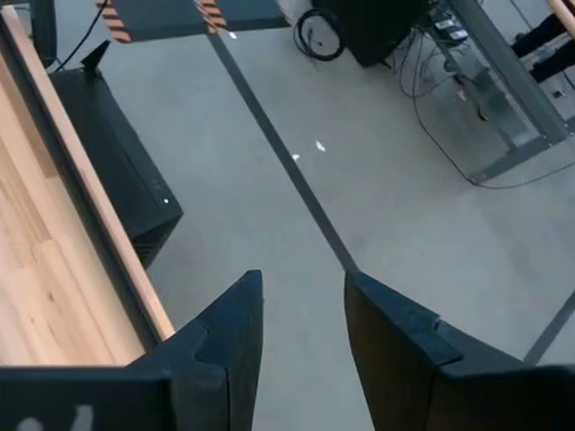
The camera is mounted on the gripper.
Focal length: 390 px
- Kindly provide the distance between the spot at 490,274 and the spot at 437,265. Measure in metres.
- approximately 0.39 m
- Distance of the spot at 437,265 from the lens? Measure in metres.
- approximately 1.98 m
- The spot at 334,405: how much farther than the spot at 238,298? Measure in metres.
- approximately 1.35 m
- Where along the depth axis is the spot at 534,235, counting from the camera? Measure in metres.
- approximately 2.50 m
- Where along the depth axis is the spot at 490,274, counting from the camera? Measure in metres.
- approximately 2.15 m
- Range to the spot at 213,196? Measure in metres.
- approximately 1.53 m
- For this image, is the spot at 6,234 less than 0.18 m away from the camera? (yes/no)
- no
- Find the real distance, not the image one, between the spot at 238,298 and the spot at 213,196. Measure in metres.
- approximately 1.48 m
